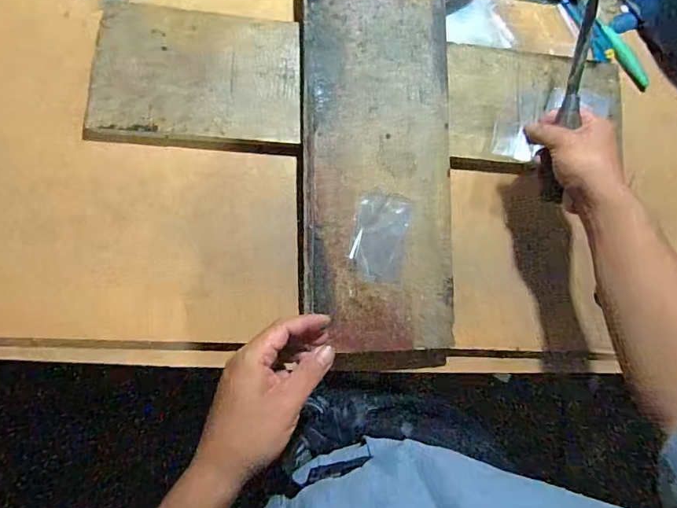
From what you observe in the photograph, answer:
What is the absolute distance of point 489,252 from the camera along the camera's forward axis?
1.943 feet

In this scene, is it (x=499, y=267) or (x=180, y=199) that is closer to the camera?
(x=180, y=199)

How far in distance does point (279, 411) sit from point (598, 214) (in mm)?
346

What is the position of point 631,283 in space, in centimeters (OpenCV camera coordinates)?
(26.6, 2.5, 40.7)

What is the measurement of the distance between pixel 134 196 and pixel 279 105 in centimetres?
20.7

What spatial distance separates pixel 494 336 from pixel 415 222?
18.2cm

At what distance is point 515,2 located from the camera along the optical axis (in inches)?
25.03

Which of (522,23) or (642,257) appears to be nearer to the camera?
(642,257)

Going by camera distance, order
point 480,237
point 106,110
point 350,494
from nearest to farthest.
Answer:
point 350,494
point 106,110
point 480,237

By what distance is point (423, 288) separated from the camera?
549 millimetres

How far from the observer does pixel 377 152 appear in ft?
1.76

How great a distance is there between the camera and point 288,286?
0.57 meters

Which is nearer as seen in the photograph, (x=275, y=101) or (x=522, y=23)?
(x=275, y=101)

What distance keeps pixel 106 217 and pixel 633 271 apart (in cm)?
55.8

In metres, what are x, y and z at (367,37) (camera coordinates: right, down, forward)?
(0.037, -0.271, 0.535)

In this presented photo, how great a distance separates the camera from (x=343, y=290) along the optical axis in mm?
527

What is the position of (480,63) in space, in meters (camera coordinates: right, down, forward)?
(0.196, -0.263, 0.591)

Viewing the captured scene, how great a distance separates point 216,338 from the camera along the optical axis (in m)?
0.55

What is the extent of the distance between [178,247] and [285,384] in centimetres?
26.1

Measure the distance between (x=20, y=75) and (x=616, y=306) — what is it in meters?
0.70

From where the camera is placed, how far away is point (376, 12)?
1.761 ft

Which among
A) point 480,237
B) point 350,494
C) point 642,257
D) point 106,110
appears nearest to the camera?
point 350,494

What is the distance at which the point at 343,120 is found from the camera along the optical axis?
1.738 feet
